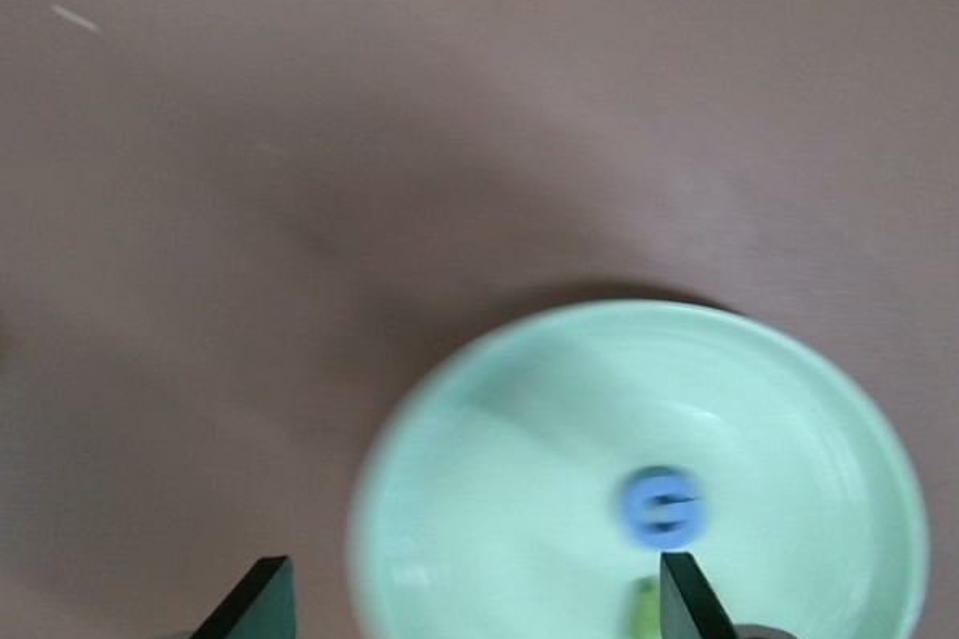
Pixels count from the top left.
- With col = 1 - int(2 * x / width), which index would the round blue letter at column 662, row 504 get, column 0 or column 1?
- Column 0
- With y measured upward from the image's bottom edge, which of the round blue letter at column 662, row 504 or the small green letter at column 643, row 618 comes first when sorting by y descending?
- The round blue letter
